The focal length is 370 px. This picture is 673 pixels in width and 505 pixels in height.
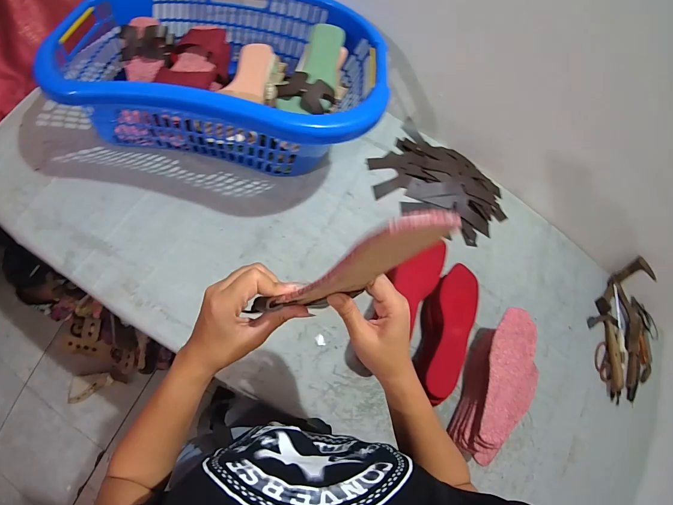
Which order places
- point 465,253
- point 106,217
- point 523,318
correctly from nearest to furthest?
point 106,217, point 523,318, point 465,253

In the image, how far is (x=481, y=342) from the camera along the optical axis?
0.649 meters

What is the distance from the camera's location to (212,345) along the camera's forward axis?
0.285m

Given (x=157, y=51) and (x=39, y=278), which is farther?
(x=39, y=278)

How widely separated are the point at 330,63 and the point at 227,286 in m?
0.475

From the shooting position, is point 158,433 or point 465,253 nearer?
point 158,433

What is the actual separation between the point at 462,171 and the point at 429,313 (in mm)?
344

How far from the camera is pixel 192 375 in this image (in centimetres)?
29.5

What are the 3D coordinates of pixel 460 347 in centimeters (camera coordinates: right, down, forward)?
(20.3, 15.0, 55.9)

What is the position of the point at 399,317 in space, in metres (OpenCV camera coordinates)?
(0.056, 0.056, 0.316)

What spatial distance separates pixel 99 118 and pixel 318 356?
624 mm

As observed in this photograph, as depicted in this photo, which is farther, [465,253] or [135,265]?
[465,253]

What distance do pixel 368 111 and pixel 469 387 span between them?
485 mm

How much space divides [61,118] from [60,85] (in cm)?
23.6

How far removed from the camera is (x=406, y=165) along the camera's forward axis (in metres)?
0.764

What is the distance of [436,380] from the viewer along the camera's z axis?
0.514 metres

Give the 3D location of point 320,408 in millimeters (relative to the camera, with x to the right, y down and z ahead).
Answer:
(-18, 236, 530)

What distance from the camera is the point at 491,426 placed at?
0.513 meters

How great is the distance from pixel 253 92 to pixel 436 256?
0.419 metres

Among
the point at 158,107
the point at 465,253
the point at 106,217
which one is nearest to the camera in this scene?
the point at 158,107

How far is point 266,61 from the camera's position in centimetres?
62.6

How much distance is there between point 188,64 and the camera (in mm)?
586

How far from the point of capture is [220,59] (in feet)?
1.967
